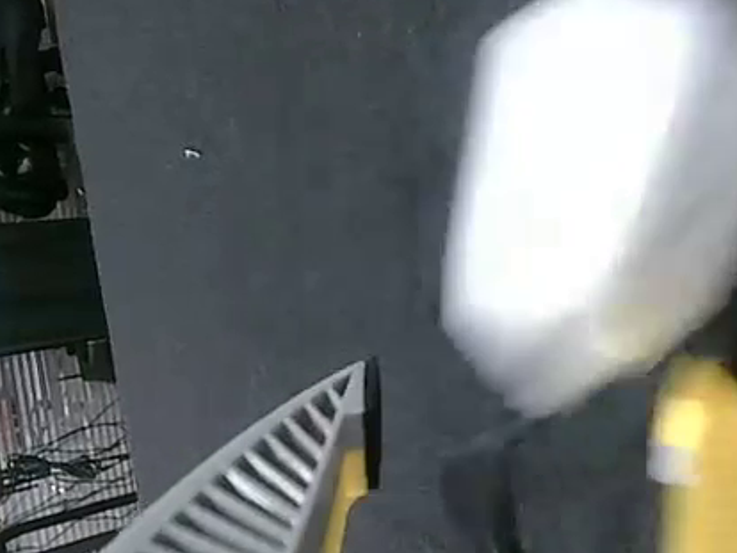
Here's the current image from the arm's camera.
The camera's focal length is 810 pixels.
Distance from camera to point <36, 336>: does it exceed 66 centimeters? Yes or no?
yes

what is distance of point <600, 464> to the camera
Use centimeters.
about 15.6 centimeters

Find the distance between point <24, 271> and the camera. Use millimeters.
about 1614 millimeters

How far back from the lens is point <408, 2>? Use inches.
about 7.5 inches

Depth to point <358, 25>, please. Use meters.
about 0.210 meters

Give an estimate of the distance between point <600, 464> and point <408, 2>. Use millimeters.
about 113 millimeters

